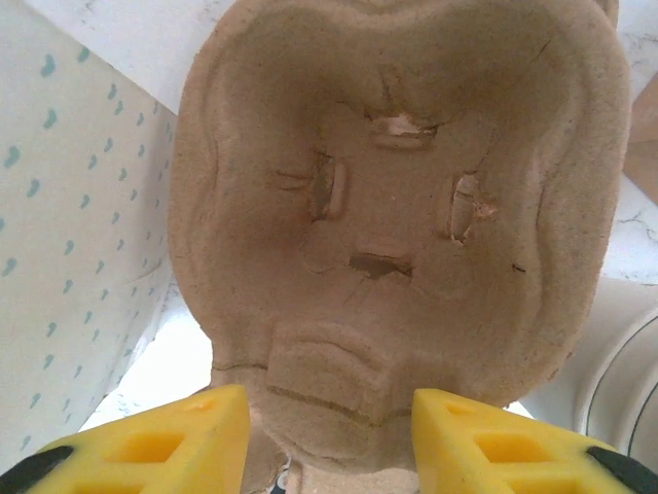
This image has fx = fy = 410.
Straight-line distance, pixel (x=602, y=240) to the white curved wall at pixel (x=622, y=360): 0.070 m.
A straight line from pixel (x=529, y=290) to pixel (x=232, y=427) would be 0.068 m long.
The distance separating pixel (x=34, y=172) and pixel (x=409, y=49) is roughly 0.084 m.
